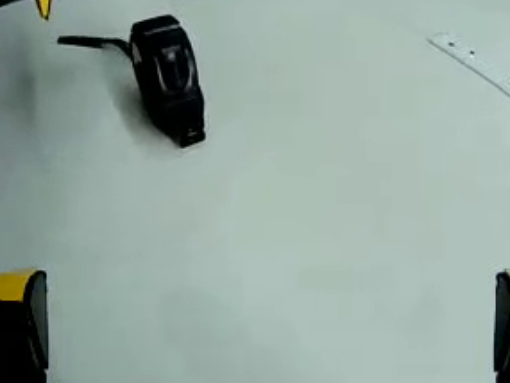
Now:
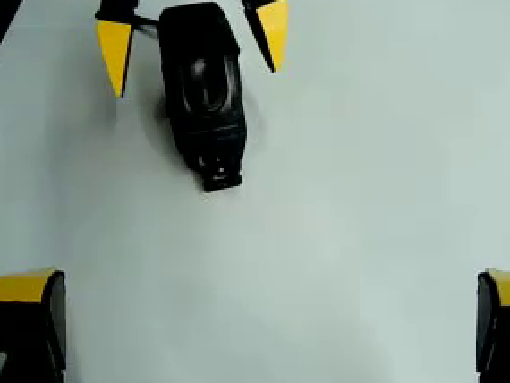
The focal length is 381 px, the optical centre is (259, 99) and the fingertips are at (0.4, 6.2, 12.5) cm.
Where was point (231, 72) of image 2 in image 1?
[190, 58]
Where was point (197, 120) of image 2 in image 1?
[169, 96]
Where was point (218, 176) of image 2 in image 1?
[191, 133]
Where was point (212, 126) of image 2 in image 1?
[180, 98]
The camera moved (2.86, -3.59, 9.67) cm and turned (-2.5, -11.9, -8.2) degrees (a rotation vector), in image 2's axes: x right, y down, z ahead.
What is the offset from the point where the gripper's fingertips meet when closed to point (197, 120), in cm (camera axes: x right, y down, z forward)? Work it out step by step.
Same point in image 1: (169, 96)
Lens distortion: small
Corrected for the turn = (169, 96) rotated by (2.5, 11.9, 8.2) degrees = (252, 73)
Disparity in x = 252 - 197 = 55 px
Pixels from centre = 252 - 259 = -7 px
Depth = (focal length · move right - pixels from centre · move ahead) / disparity = (381 · 2.86 - (-7) · 9.67) / 55 = (1089.66 - (-67.69)) / 55 = 1157.35 / 55 = 21.0 cm
Right of the camera = (x - centre x) · depth / focal length = (197 - 259) · 21.0 / 381 = -3.4 cm
Down from the camera = (y - centre y) · depth / focal length = (120 - 99) · 21.0 / 381 = 1.2 cm
From the fingertips = (right, down, depth) - fingertips = (-3.4, 1.2, 21.0) - (0.4, 6.2, 12.5) = (-3.8, -5.0, 8.5) cm
Would closing now pinch that exact spot? no
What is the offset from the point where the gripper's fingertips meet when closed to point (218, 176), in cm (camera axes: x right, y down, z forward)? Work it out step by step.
Same point in image 1: (191, 133)
Lens distortion: small
Corrected for the turn = (191, 133) rotated by (2.5, 11.9, 8.2) degrees = (268, 112)
Disparity in y = 112 - 176 = -64 px
Pixels from centre = 112 - 99 = 13 px
Depth = (focal length · move down - pixels from centre · move ahead) / disparity = (381 · (-3.59) - 13 · 9.67) / (-64) = (-1367.79 - 125.71) / (-64) = -1493.5 / (-64) = 23.3 cm
Right of the camera = (x - centre x) · depth / focal length = (218 - 259) · 23.3 / 381 = -2.5 cm
Down from the camera = (y - centre y) · depth / focal length = (176 - 99) · 23.3 / 381 = 4.7 cm
From the fingertips = (right, down, depth) - fingertips = (-2.5, 4.7, 23.3) - (0.4, 6.2, 12.5) = (-2.9, -1.5, 10.8) cm
Would closing now pinch that exact spot? no
